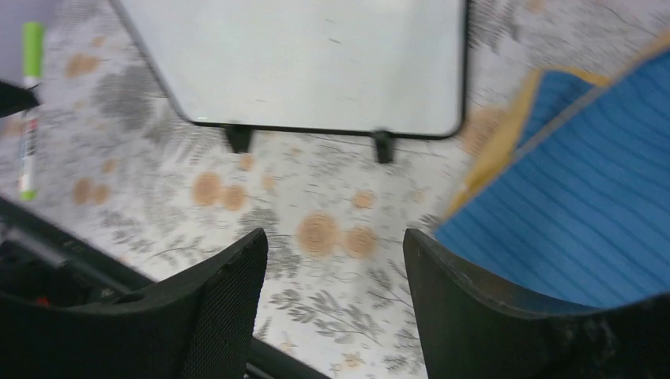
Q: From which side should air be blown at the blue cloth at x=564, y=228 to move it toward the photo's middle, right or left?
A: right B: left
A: A
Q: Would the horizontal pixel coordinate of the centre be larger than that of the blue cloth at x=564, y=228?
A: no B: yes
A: A
